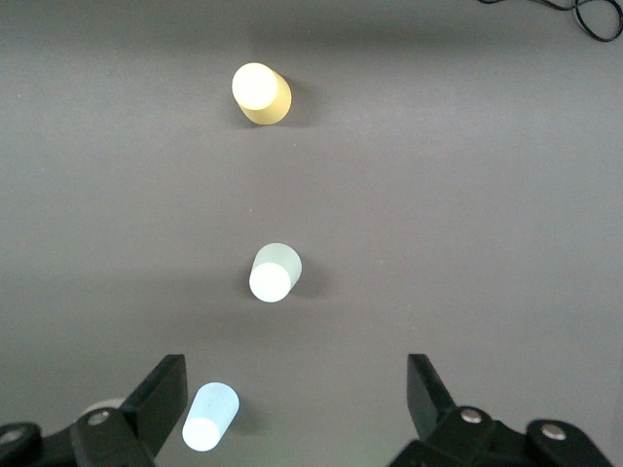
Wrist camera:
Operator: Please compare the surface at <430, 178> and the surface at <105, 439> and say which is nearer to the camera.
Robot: The surface at <105, 439>.
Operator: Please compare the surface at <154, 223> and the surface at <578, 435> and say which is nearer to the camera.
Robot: The surface at <578, 435>.
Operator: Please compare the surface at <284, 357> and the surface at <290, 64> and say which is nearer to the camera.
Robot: The surface at <290, 64>.
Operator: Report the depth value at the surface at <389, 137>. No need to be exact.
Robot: I'd estimate 55 cm.
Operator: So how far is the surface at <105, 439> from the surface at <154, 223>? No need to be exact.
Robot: Looks like 54 cm.
